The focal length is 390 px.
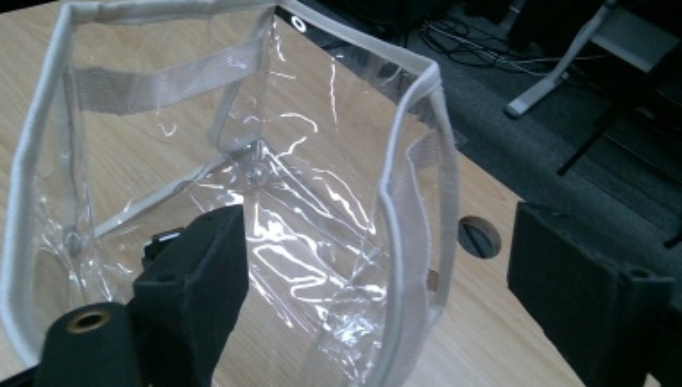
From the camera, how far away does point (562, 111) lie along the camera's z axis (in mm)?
1614

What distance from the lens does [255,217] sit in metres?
0.35

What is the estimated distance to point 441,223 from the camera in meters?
0.25

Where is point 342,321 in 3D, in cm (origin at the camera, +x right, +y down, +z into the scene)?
(0.2, 10.3, 31.0)

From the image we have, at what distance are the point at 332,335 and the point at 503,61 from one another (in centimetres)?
176.9

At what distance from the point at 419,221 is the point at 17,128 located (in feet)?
1.26

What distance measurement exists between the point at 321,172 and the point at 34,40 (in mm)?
353

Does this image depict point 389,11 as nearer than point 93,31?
No

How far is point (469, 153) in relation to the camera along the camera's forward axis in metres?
1.37

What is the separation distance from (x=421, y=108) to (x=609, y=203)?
1.46 m

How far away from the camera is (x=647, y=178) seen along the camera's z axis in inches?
57.75

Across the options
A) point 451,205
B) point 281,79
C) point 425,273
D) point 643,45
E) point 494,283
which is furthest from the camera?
point 643,45

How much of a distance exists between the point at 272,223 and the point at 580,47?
166.4 centimetres

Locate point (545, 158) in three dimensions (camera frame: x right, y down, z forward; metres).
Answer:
(0.754, -0.128, 1.425)

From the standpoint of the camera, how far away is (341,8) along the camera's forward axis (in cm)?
158.2

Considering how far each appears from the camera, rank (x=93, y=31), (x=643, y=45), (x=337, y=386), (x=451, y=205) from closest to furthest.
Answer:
(x=93, y=31) < (x=451, y=205) < (x=337, y=386) < (x=643, y=45)

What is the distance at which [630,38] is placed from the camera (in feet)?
4.67

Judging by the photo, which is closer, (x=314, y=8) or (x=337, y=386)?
(x=337, y=386)

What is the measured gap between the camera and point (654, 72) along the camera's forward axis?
114.3cm

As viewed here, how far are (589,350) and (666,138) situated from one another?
2.08 m

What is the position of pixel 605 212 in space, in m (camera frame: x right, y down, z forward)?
(0.912, 0.065, 1.320)

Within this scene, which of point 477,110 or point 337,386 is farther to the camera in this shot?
point 477,110

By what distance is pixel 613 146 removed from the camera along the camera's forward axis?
1.54 metres
